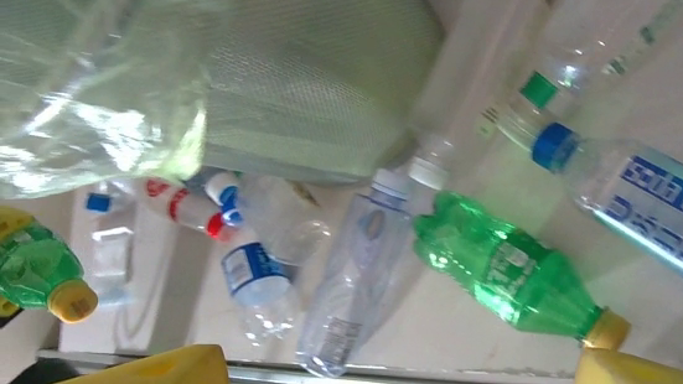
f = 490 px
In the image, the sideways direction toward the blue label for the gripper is right.
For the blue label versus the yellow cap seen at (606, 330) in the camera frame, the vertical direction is up.
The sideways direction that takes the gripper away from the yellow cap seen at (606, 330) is left.
